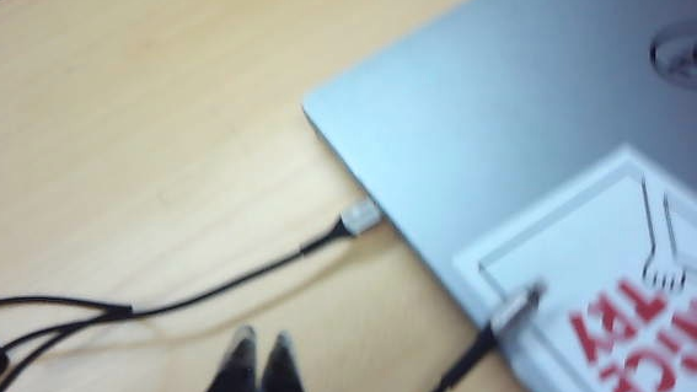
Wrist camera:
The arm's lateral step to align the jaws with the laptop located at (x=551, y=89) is 12.2 cm to the right.
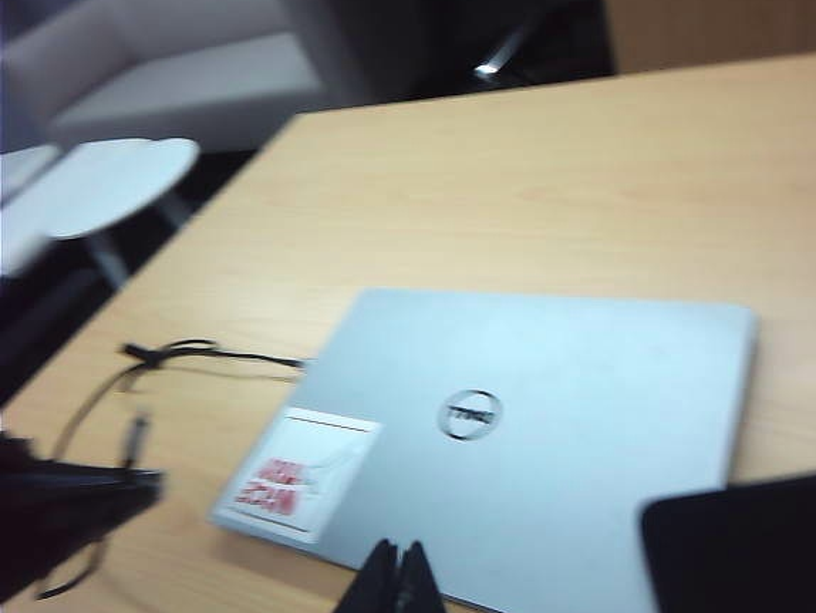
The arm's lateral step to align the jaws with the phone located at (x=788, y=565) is 15.7 cm to the right.
